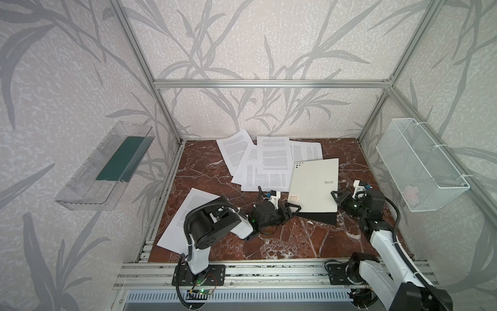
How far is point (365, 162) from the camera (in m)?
1.138
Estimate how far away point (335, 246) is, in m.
0.831
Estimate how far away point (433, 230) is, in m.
0.759
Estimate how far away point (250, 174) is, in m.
1.069
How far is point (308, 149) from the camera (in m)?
1.187
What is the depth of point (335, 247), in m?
0.826
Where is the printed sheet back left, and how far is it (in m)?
(233, 145), 1.215 m
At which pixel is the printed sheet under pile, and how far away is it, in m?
(249, 153), 1.159 m
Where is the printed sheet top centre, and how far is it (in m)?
(273, 153), 1.163 m
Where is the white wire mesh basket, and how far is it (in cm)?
(422, 179), 78.9 cm
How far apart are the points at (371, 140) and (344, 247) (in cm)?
69.2
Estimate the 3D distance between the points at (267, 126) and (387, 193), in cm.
77.6
